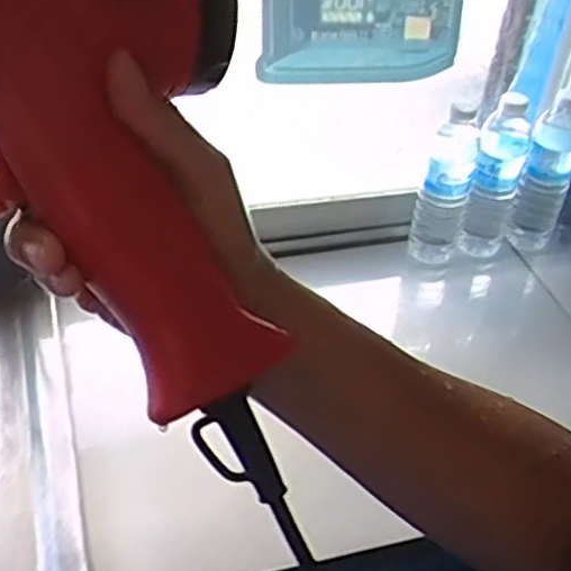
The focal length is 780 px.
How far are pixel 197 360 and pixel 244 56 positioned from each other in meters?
0.606

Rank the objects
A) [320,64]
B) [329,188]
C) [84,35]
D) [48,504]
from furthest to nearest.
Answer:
[329,188] → [320,64] → [48,504] → [84,35]

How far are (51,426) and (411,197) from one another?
0.507 meters

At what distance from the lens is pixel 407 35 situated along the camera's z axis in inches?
33.54

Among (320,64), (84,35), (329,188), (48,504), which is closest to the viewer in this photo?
(84,35)

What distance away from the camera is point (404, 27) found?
2.767 feet

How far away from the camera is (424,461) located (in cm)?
35.8

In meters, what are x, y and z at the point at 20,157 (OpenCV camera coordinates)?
(-0.090, -0.043, 0.269)

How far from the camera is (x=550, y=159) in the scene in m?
0.928

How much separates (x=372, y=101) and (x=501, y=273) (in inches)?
10.96

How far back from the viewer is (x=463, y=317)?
1.000 metres

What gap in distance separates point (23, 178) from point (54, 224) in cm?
1.8

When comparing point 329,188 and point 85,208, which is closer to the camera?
point 85,208

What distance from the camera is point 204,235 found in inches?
11.60

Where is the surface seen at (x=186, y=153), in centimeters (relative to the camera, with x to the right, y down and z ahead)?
(-3.7, -4.9, 29.4)

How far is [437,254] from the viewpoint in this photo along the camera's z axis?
39.15 inches

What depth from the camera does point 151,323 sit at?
0.277 metres

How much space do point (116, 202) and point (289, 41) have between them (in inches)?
23.42

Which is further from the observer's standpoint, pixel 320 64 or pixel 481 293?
pixel 481 293

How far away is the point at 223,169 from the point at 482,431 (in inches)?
6.75

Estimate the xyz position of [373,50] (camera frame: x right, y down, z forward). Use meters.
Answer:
(0.095, -0.252, 0.852)

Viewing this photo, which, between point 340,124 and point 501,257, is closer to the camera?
point 340,124

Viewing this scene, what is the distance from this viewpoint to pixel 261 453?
11.57 inches
